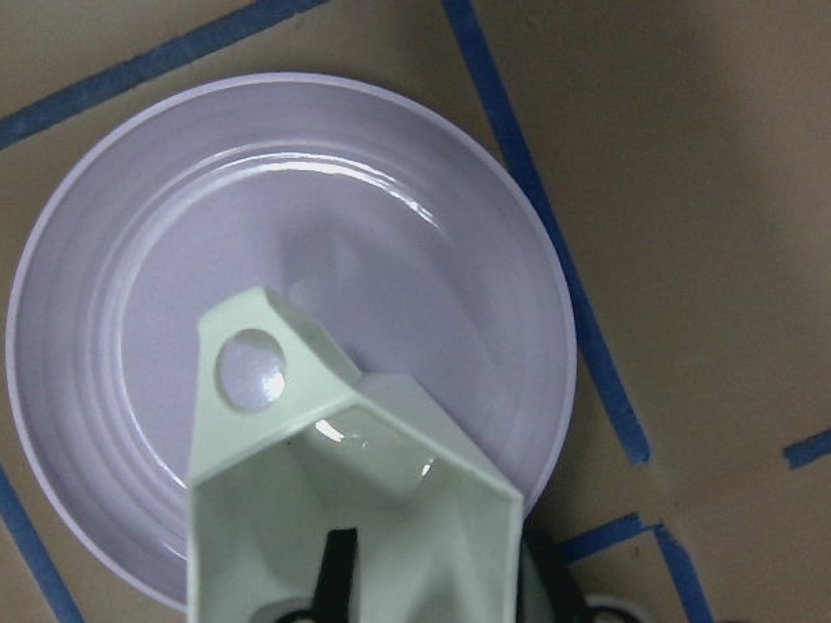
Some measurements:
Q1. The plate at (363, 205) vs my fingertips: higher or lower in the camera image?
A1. Higher.

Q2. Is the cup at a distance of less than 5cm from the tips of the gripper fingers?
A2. No.

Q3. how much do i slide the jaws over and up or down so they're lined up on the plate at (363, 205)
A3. Left 2cm, then up 10cm.

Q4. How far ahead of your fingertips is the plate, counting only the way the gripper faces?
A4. About 9cm.

